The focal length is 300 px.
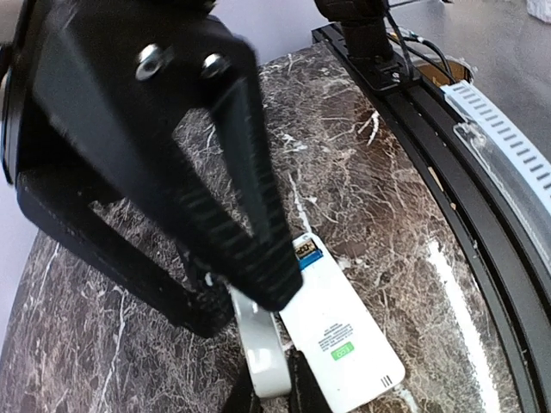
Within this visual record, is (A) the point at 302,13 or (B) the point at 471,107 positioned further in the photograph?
(A) the point at 302,13

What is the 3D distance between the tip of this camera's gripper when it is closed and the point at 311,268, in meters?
0.13

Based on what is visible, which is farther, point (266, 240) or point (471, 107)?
point (471, 107)

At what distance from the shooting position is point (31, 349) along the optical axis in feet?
1.02

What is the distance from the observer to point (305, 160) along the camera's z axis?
0.31m

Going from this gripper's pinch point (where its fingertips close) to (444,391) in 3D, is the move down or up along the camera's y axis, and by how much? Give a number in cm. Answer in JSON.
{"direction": "down", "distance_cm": 6.2}

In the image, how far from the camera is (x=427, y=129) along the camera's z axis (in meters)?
0.27

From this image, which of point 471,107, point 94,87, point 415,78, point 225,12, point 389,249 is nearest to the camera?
point 94,87

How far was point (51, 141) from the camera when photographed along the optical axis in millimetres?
69

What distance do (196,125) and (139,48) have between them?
0.43 metres

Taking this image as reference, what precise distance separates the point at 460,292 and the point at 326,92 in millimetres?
299

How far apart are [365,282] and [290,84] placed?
1.067 ft

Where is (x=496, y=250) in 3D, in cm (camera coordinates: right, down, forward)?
(17.0, 3.2, 17.3)

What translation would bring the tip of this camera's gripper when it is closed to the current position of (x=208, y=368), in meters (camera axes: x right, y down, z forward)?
(-0.051, 0.077, 0.120)

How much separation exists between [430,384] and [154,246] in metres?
0.30

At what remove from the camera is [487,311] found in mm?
154

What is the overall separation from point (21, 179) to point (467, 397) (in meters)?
0.24

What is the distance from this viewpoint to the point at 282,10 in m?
0.51

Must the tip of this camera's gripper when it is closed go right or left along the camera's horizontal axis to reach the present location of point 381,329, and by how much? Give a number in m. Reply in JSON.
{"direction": "right", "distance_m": 0.076}

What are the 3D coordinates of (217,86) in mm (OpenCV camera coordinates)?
(-15, -36, 81)

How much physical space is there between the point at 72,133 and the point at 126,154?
14 millimetres

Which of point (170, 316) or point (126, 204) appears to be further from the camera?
point (126, 204)

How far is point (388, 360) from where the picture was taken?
0.15 meters

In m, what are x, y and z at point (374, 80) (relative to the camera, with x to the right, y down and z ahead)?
(0.134, -0.160, 0.333)

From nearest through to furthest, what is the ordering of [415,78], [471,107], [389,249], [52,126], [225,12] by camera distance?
[52,126]
[389,249]
[471,107]
[415,78]
[225,12]

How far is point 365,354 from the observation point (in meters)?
0.16

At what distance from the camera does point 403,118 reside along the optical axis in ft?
0.94
